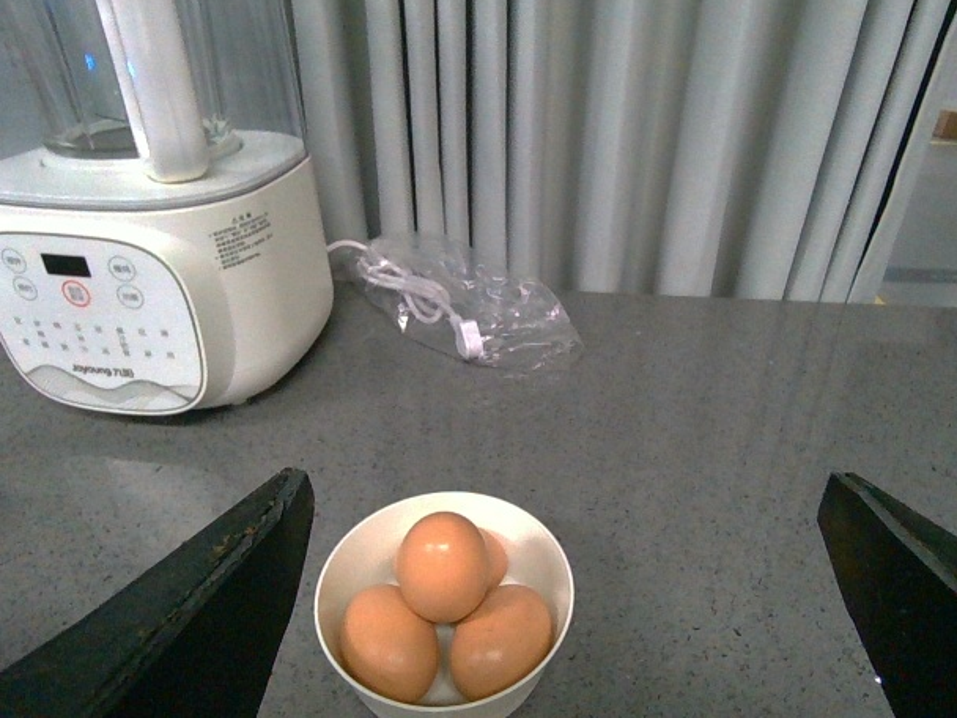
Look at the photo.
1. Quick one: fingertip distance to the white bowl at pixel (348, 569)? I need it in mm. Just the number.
237
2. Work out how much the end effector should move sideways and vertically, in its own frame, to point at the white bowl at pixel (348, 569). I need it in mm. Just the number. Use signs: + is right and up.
[-85, -176]
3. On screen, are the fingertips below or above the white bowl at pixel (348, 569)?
above
